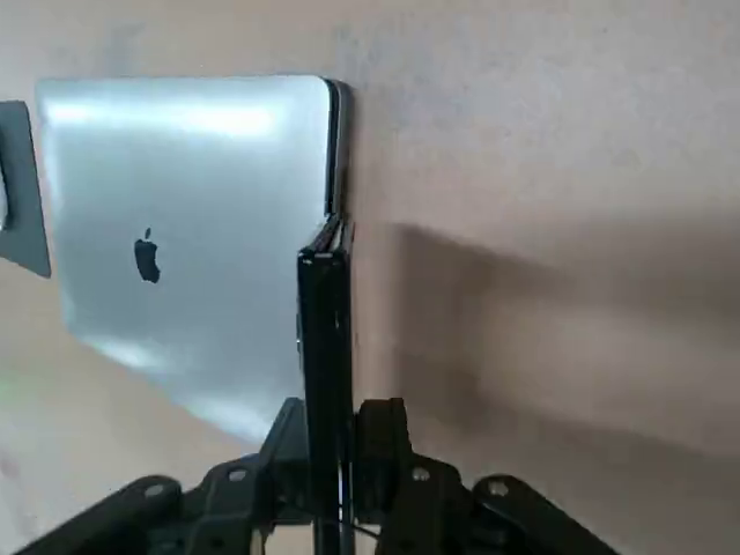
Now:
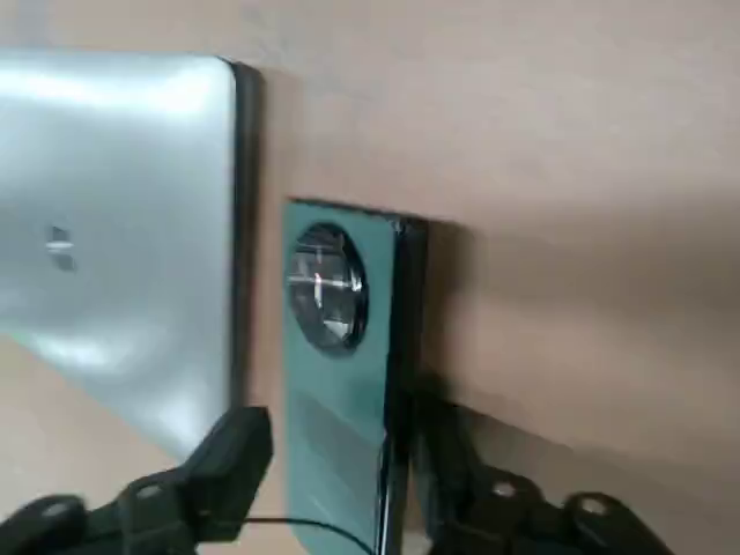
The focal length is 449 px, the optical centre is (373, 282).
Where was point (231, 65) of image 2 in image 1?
[328, 84]
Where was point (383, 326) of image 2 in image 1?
moved
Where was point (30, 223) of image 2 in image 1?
[110, 239]
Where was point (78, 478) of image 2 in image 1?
hidden
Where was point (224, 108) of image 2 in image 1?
[320, 124]
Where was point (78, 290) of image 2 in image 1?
[155, 301]
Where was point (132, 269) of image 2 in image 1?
[215, 279]
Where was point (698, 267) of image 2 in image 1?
out of view
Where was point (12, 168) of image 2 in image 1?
[95, 188]
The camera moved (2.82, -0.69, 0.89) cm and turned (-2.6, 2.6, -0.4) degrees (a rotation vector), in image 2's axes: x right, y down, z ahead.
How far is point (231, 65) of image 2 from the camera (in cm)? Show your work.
Same point in image 1: (328, 84)
Lens distortion: small
With the camera's turn undone = (328, 84) rotated by (2.6, -2.6, 0.4) degrees = (308, 58)
Parallax in x = 308 − 231 = 77 px
Pixels from centre = 308 − 373 = -65 px
Depth = (focal length × move right − pixels from centre × move ahead) / parallax = (449 × 2.82 − (-65) × 0.89) / 77 = (1266.18 − (-57.85)) / 77 = 1324.03 / 77 = 17.2 cm
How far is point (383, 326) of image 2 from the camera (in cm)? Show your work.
Same point in image 1: it moved, so can't triangulate
Estimated depth ≈ 13.8 cm
